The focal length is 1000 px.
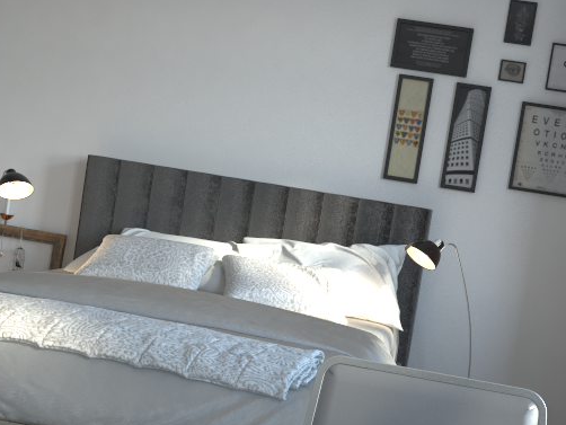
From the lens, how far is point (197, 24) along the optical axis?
499cm

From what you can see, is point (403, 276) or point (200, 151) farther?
point (200, 151)

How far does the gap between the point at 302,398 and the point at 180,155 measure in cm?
251

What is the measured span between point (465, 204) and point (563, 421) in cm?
113

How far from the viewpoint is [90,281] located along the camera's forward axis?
3.73 metres

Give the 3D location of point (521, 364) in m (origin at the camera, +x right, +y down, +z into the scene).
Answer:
(1.13, 0.72, 4.64)

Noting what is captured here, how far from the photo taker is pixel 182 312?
351 cm

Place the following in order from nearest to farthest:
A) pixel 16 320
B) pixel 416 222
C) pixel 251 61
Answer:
pixel 16 320
pixel 416 222
pixel 251 61

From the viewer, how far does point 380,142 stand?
4789 millimetres

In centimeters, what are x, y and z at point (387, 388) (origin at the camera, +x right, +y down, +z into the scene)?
(19, 32, 178)

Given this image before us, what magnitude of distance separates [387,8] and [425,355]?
1672 mm

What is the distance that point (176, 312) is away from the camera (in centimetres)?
351

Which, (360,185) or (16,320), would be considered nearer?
(16,320)

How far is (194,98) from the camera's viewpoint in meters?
5.00

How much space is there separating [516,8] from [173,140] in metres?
1.78

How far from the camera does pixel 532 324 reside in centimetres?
463

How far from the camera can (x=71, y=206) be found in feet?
16.9

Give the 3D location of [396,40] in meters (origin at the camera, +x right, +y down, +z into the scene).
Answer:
(0.54, -0.82, 4.75)

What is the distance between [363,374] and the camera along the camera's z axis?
5.90ft

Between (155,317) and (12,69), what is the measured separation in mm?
2197

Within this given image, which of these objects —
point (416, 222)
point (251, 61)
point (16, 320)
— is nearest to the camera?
point (16, 320)

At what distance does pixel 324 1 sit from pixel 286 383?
2.63 meters

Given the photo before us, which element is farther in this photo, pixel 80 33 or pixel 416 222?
pixel 80 33
